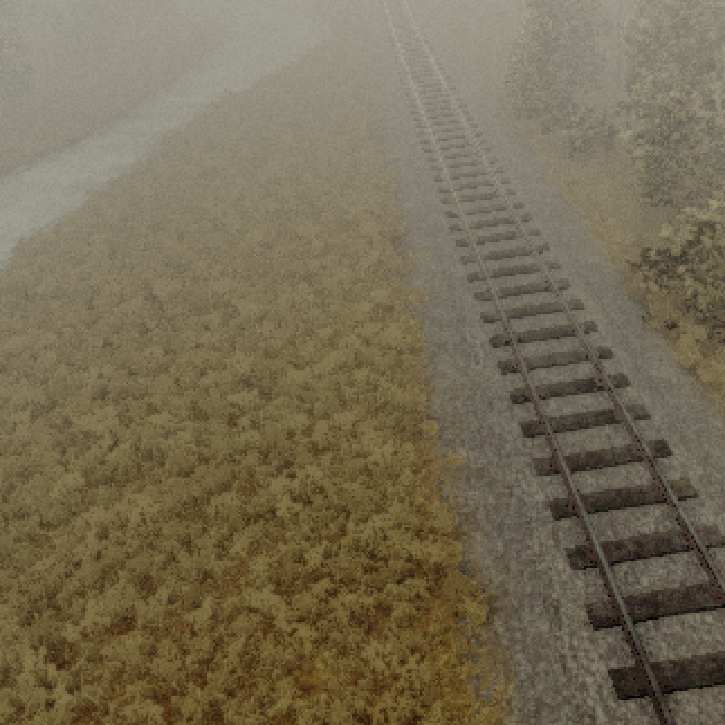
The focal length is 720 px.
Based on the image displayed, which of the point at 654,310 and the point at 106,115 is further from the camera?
the point at 106,115

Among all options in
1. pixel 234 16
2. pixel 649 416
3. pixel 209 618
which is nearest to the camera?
pixel 209 618

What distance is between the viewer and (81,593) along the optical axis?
1398 centimetres

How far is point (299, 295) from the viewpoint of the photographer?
782 inches

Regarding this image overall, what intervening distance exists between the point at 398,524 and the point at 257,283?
32.9 ft

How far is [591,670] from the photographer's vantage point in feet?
35.1

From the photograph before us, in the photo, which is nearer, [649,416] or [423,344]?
[649,416]

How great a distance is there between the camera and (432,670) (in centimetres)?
1141

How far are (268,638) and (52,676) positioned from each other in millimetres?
3403

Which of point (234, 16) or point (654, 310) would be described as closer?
point (654, 310)

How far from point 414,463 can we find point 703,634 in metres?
5.88

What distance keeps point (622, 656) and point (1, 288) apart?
20.7m

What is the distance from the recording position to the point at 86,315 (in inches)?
830

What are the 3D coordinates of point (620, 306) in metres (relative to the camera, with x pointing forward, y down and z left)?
(17.44, -1.46, -6.39)

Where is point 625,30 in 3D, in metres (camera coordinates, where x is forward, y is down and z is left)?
(21.77, -10.93, -8.68)

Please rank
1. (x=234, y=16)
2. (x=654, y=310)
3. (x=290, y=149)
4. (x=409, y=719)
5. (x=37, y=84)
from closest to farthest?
1. (x=409, y=719)
2. (x=654, y=310)
3. (x=290, y=149)
4. (x=37, y=84)
5. (x=234, y=16)

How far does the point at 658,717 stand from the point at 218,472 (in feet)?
28.5

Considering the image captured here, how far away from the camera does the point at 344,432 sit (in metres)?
15.8

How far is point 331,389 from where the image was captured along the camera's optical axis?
1693 cm

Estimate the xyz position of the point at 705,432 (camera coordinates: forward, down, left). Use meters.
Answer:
(13.88, 1.24, -6.59)
